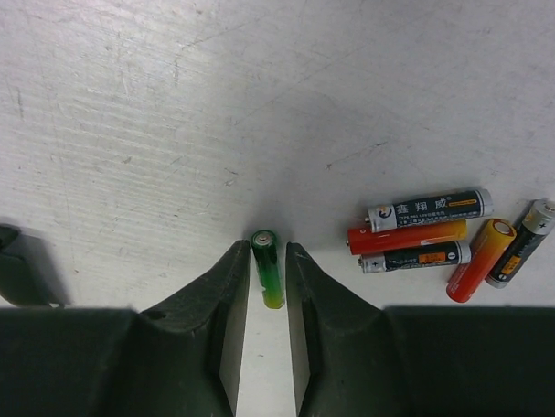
distance camera to pixel (547, 370) - 3 centimeters
depth at pixel (243, 369) - 23 centimeters
distance from camera to the green battery at pixel (268, 273) - 15 centimeters
camera range to pixel (217, 146) - 12 centimeters
